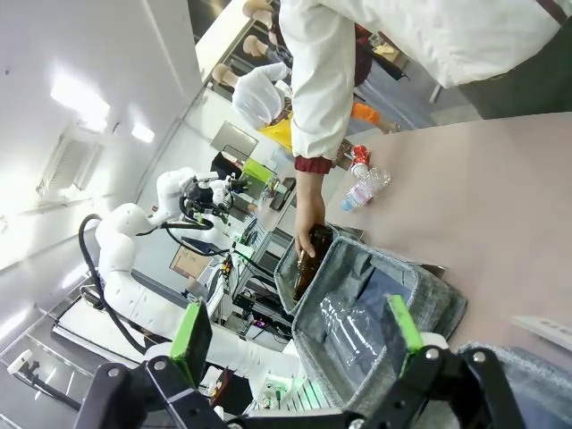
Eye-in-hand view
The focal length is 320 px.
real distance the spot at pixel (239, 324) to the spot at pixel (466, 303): 2.31 metres
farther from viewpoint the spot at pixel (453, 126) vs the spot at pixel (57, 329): the spot at pixel (57, 329)
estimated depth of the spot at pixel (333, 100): 0.57 metres
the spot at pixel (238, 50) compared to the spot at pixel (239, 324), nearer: the spot at pixel (239, 324)
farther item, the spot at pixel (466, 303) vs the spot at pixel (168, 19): the spot at pixel (168, 19)
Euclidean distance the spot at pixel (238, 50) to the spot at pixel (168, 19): 2.03 metres
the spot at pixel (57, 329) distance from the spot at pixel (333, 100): 3.90 metres
